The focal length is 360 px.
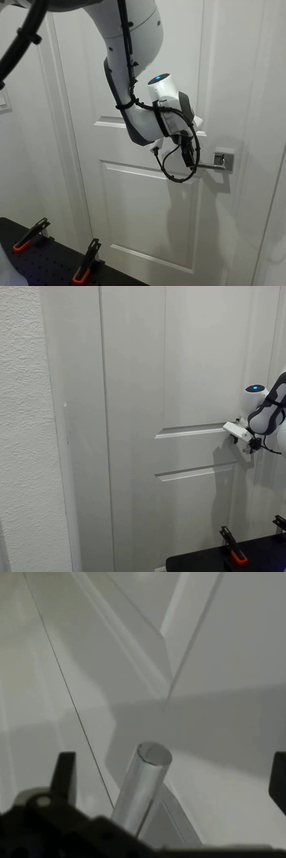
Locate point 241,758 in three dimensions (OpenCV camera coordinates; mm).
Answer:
(58, 26, 221)

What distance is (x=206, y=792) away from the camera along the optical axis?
0.246m

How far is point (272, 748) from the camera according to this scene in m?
0.202

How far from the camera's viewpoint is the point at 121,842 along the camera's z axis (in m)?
0.088

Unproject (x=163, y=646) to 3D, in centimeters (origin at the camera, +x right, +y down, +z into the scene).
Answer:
(1.6, -5.7, 30.3)

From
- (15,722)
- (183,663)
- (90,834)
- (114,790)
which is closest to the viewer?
(90,834)

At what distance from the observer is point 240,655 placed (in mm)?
227

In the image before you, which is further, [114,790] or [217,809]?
[114,790]

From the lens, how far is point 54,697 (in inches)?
19.18

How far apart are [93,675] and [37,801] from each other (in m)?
0.334

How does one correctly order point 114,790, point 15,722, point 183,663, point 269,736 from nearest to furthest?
1. point 269,736
2. point 183,663
3. point 114,790
4. point 15,722

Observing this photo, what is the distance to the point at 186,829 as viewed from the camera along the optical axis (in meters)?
0.253

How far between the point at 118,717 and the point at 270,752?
0.189 metres

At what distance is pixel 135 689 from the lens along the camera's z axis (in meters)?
0.341

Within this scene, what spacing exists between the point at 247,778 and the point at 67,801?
0.418 feet

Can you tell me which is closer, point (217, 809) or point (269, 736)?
point (269, 736)

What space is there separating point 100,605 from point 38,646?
0.217 metres

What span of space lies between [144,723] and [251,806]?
0.442 ft

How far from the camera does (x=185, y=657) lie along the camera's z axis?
27.7cm

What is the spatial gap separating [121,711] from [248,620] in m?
0.171

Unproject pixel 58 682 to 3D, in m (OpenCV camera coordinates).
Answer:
(-0.124, -0.047, 0.523)

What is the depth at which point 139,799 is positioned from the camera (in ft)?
0.641

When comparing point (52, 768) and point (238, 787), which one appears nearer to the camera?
point (238, 787)
